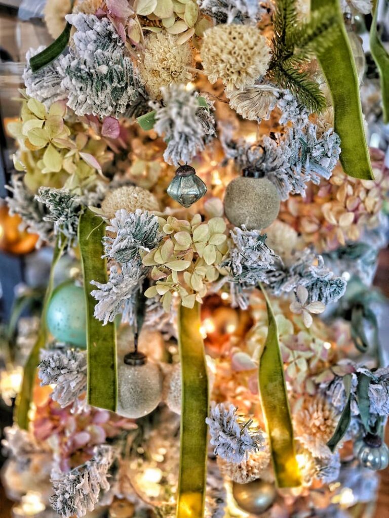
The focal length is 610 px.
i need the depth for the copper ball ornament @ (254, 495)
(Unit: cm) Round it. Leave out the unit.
63
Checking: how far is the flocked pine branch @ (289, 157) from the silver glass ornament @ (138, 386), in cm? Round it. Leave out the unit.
25
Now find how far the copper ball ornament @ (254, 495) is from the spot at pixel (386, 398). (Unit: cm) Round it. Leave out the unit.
18
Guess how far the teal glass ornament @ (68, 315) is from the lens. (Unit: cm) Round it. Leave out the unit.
61
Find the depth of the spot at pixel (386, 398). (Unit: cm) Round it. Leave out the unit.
55
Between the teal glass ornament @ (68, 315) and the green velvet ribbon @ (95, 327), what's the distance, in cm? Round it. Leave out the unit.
6
